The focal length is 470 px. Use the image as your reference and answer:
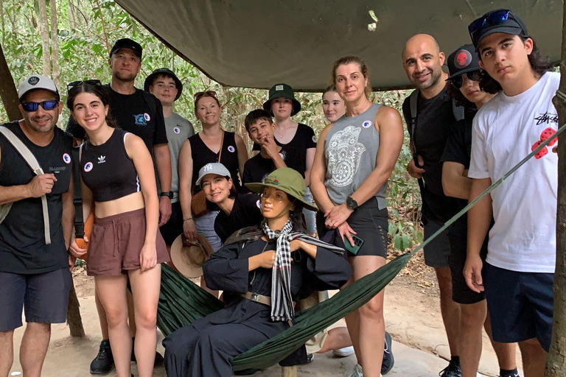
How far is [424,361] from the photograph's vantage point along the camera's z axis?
91.0 inches

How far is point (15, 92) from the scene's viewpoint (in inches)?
92.3

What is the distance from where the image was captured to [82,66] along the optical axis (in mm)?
5531

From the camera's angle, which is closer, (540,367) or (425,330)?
(540,367)

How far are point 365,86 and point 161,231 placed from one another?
126cm

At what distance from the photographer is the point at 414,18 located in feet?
6.67

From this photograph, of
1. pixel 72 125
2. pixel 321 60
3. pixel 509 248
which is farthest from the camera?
pixel 321 60

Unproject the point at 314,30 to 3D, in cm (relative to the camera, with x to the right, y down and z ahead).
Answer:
(15, -76, 226)

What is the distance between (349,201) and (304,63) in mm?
1197

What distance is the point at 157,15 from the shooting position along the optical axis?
90.4 inches

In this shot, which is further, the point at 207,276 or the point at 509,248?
the point at 207,276

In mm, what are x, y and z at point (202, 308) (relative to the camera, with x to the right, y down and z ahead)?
(-342, 511, 1999)

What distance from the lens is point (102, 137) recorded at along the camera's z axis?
1.81 meters

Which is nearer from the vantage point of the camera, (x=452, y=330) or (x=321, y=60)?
(x=452, y=330)

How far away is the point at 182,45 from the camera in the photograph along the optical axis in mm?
2635

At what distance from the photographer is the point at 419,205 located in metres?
5.20

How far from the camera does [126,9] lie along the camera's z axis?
7.50 feet

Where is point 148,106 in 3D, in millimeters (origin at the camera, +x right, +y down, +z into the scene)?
(-631, -385, 2211)

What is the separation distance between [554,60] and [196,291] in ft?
6.68

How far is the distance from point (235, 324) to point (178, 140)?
3.73 feet

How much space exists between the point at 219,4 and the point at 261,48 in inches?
16.7

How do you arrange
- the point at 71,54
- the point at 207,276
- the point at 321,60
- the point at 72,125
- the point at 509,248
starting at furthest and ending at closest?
the point at 71,54, the point at 321,60, the point at 72,125, the point at 207,276, the point at 509,248

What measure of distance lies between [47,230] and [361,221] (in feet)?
3.87
